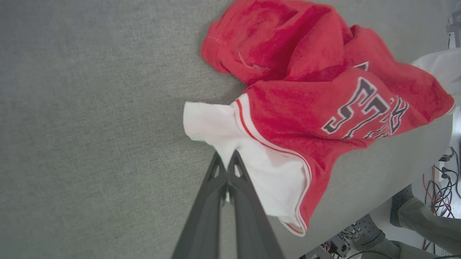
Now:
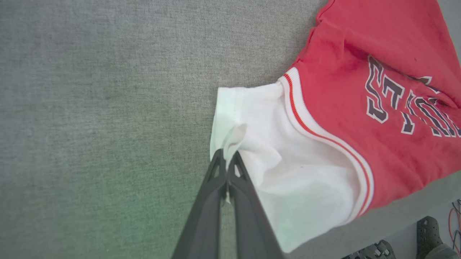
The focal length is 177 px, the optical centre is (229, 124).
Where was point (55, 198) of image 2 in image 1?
out of view
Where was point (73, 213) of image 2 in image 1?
out of view
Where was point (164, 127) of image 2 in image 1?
[154, 246]
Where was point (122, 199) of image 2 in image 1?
out of view
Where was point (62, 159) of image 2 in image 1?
out of view
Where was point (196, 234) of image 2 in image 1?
on the gripper
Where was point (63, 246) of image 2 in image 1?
out of view
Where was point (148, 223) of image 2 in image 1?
out of view
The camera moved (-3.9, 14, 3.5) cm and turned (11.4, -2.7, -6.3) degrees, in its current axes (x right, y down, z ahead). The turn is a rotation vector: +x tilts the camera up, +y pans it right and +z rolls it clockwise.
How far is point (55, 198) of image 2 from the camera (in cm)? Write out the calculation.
In image 1: out of view, so can't triangulate
Depth by eye: about 9.4 cm
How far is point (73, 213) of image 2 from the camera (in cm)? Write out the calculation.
In image 1: out of view, so can't triangulate
Depth by eye: about 9.6 cm
